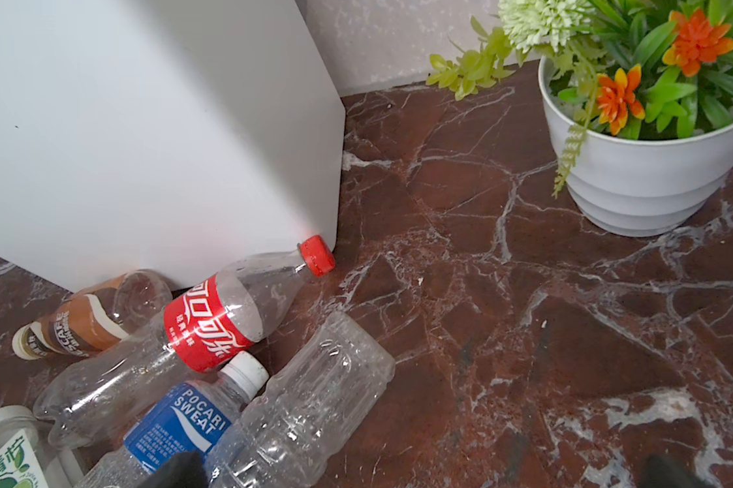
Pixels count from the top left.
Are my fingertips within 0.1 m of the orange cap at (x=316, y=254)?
No

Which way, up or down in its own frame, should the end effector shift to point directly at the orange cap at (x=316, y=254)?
Down

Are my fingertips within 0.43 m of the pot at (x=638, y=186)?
Yes

